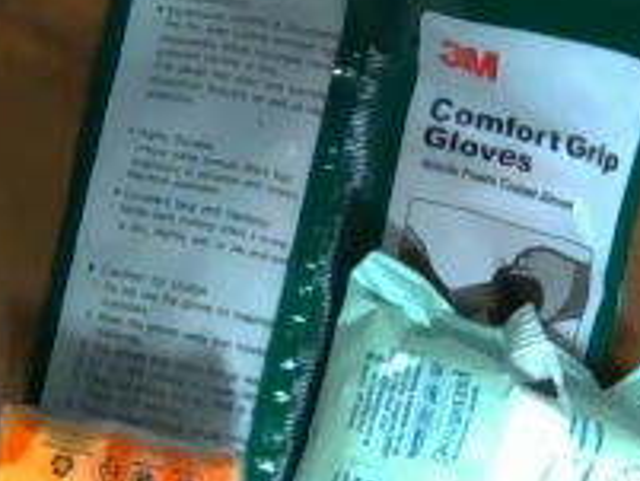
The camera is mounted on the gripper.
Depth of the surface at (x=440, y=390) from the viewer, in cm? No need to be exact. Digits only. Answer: 22
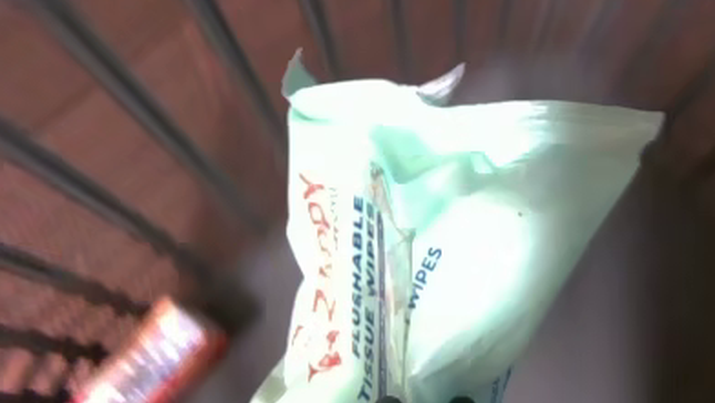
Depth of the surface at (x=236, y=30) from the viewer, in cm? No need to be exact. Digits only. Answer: 21
